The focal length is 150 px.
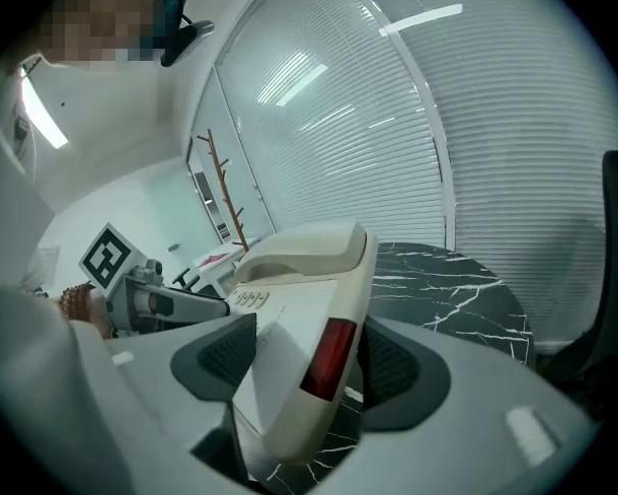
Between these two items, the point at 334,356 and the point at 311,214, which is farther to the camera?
the point at 311,214

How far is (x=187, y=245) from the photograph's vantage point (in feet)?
8.128

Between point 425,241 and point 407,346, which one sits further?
point 425,241

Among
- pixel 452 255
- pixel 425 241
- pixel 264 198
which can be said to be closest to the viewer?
pixel 452 255

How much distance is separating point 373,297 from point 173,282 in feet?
6.605

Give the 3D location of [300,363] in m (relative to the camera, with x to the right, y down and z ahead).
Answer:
(-0.004, 0.058, 0.066)

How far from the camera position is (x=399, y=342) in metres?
0.053

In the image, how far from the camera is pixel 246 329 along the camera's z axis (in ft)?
0.249

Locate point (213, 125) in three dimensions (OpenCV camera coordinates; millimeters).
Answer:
(-946, -1196, 1111)

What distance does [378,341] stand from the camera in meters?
0.064

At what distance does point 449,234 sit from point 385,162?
380 mm

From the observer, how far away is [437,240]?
52.5 centimetres

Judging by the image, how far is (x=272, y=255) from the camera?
11.1 cm

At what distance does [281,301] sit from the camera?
10.3cm

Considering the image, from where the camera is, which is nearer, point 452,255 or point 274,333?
point 274,333

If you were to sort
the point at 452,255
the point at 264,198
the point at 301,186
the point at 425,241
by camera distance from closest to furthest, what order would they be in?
the point at 452,255, the point at 425,241, the point at 301,186, the point at 264,198

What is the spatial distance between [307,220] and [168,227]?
2.861m

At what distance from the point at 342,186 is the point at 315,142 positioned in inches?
10.27

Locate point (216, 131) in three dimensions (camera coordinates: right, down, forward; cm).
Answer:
(-90.0, -111.7, 112.6)

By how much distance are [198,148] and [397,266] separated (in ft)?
8.363

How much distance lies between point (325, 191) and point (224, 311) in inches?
29.58

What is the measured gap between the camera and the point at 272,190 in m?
1.040

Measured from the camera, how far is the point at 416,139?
0.413 m
